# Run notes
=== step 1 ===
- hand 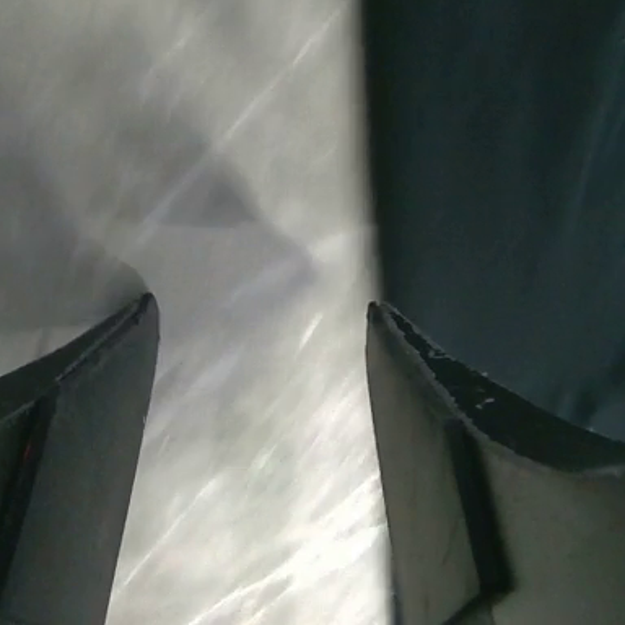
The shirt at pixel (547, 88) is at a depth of 18.2 centimeters.
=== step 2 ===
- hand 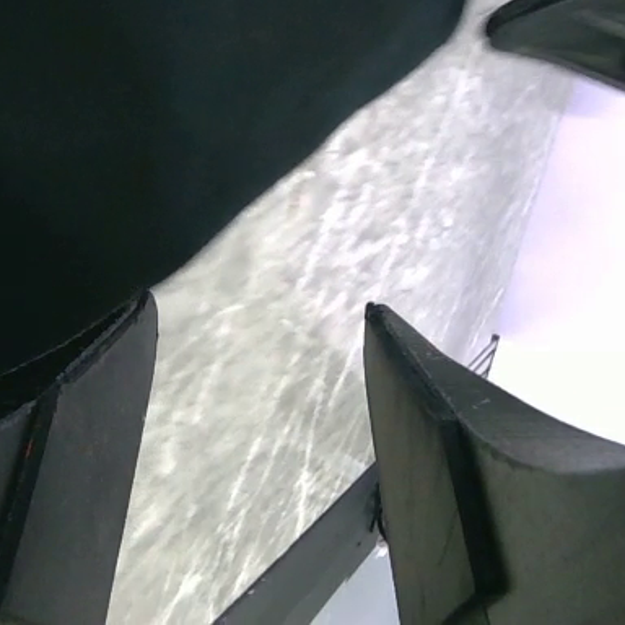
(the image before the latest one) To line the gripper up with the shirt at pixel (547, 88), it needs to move 8.1 centimeters right.
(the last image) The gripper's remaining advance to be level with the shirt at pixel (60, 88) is 3.2 centimeters.
